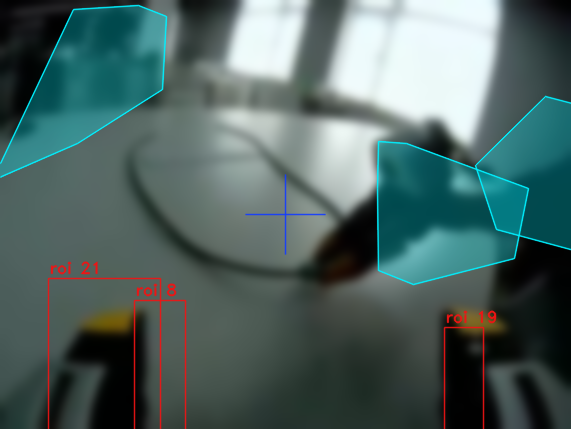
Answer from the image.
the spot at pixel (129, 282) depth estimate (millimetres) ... 222
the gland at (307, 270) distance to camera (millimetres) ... 271
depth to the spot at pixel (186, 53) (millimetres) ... 5061
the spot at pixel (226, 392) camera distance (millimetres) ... 159
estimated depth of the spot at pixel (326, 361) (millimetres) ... 202
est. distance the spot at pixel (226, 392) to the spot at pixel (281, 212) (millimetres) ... 290
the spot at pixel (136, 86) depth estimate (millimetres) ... 860
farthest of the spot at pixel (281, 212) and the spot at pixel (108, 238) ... spot at pixel (281, 212)
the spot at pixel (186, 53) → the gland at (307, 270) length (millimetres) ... 6580
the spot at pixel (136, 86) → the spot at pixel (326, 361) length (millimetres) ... 1127
